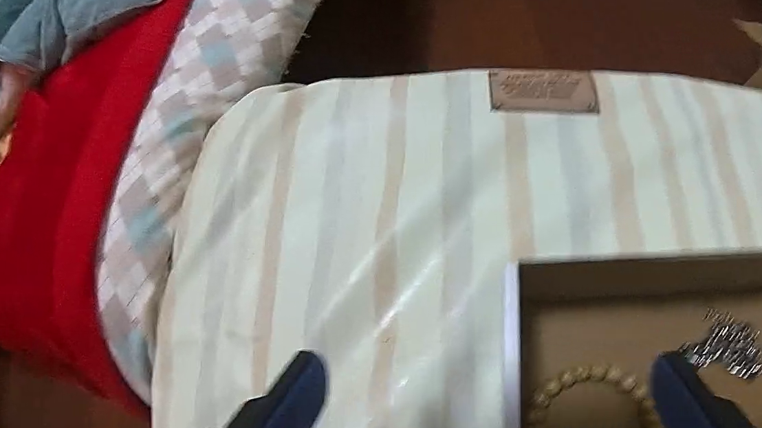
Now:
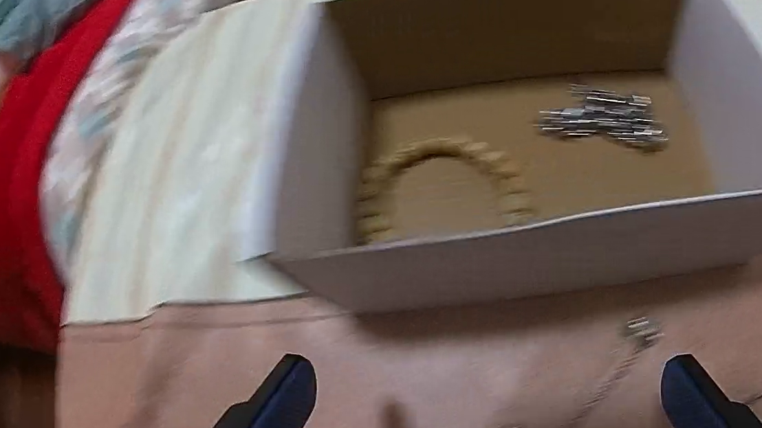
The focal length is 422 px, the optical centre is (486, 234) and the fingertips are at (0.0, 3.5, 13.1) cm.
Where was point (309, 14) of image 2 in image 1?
[513, 284]
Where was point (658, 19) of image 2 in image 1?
out of view
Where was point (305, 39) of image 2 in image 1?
[513, 316]
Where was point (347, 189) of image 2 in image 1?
[520, 421]
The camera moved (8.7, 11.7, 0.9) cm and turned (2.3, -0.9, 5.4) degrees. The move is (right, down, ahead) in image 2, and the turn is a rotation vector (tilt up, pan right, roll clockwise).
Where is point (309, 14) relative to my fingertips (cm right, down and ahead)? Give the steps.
Same point in image 1: (513, 284)
Lens distortion: too large to triangulate
Depth by eye ≈ 14.9 cm
Right of the camera ≈ -7.4 cm
Down from the camera ≈ -9.3 cm
From the fingertips = (right, down, depth) - fingertips = (-7.4, -9.3, 14.9) - (0.0, 3.5, 13.1) = (-7.4, -12.8, 1.8) cm
Between the fingers? no
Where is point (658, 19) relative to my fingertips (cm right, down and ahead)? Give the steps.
Same point in image 1: out of view, so can't triangulate
Depth by eye ≈ 17.6 cm
Right of the camera ≈ 8.5 cm
Down from the camera ≈ -10.6 cm
From the fingertips = (right, down, depth) - fingertips = (8.5, -10.6, 17.6) - (0.0, 3.5, 13.1) = (8.5, -14.1, 4.5) cm
Between the fingers? no
